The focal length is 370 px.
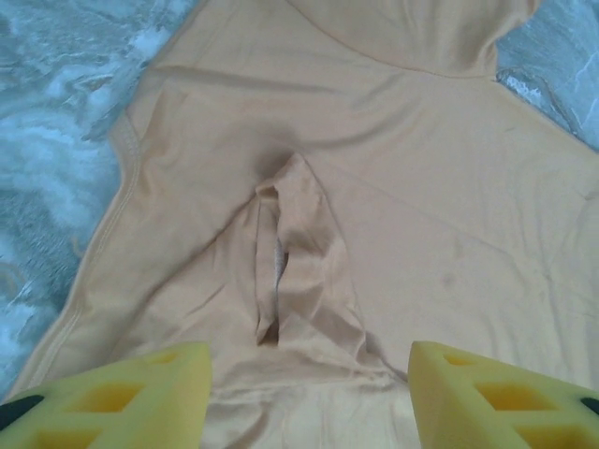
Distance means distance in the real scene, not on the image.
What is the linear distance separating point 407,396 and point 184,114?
0.249 m

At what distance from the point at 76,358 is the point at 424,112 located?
264mm

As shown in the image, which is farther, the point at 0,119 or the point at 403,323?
the point at 403,323

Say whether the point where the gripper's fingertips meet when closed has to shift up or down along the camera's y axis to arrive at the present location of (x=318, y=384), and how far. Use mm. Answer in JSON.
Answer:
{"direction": "down", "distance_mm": 75}

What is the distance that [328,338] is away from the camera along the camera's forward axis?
24.9 centimetres

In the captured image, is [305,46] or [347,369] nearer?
[305,46]

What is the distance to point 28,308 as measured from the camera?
19.5 cm

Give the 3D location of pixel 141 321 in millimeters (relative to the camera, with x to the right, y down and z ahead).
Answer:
(-95, 56, 213)

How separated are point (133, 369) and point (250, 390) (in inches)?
7.13

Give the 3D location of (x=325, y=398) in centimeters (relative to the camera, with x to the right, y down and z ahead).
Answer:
(1.5, 12.1, 25.4)

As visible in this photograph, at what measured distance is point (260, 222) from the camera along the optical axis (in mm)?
226

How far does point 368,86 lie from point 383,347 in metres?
0.180

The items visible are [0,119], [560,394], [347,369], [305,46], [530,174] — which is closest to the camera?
[560,394]

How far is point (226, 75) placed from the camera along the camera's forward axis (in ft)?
0.688

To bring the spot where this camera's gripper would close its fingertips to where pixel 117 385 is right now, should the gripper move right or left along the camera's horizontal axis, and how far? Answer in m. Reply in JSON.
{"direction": "left", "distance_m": 0.038}

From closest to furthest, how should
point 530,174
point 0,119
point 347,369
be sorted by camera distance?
point 0,119 < point 347,369 < point 530,174

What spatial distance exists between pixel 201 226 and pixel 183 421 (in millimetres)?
150

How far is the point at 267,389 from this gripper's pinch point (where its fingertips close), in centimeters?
16.7

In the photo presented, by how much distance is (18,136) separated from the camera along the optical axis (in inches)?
7.26

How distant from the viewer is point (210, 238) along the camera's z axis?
218 mm

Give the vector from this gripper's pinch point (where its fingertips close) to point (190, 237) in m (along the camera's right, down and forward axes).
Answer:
(-0.068, -0.028, 0.122)

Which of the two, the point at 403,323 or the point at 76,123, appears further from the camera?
the point at 403,323

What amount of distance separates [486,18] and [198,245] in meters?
0.249

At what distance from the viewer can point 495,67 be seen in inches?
10.29

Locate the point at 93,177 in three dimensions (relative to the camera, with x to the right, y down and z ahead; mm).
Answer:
(-114, -26, 196)

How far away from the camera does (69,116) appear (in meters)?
0.190

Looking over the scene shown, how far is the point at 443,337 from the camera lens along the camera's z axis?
0.277 metres
